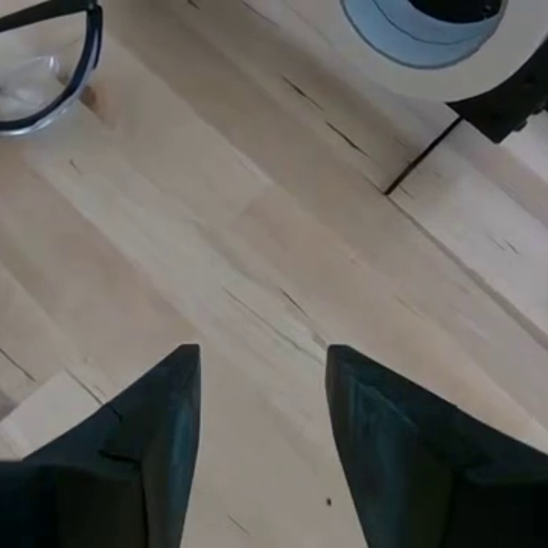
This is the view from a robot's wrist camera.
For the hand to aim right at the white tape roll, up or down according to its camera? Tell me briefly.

Up, as the camera sees it.

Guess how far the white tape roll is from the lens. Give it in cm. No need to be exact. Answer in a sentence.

The white tape roll sits about 23 cm away.

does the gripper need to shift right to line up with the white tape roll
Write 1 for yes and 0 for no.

1

